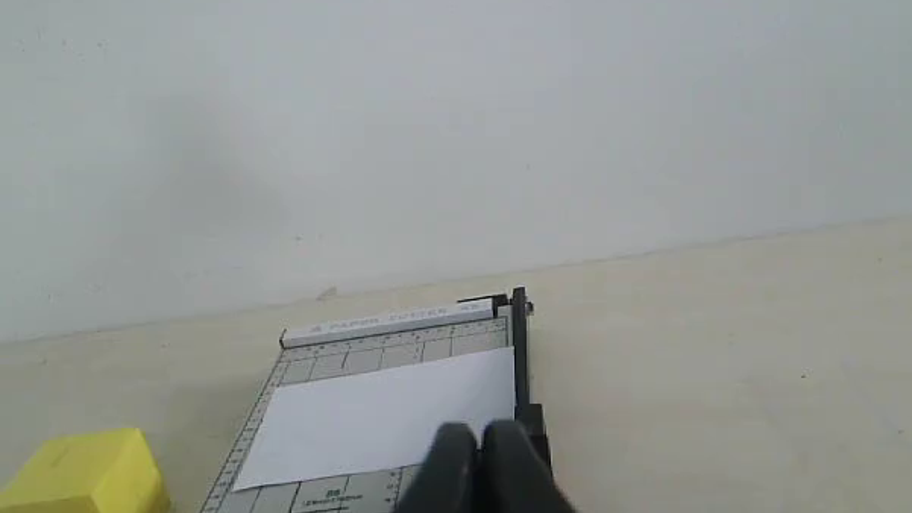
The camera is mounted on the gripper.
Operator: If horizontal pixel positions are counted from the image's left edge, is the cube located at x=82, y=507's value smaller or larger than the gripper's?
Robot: Smaller
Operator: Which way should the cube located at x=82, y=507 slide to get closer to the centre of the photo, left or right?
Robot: Right
